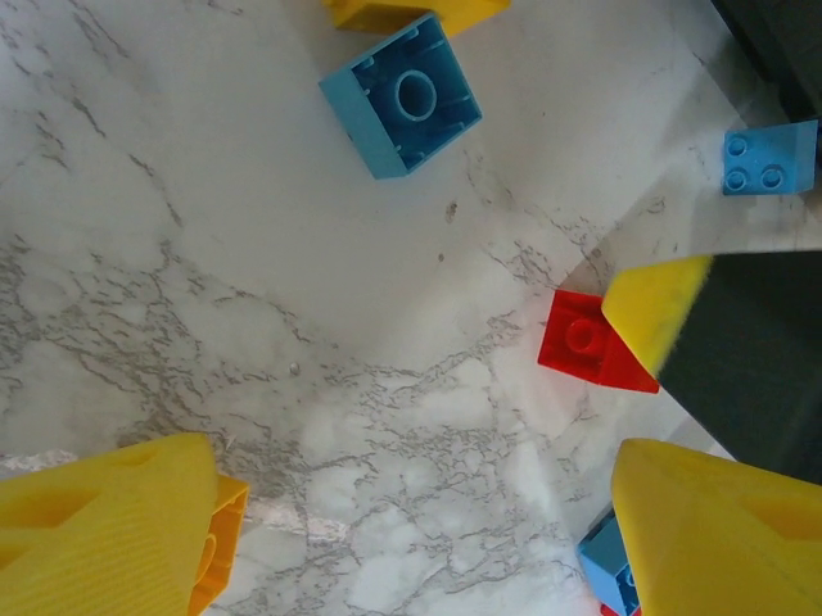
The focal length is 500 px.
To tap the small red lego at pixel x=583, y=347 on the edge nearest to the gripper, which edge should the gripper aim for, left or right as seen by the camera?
left

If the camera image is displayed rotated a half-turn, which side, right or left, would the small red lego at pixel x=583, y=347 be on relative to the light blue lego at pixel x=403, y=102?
left

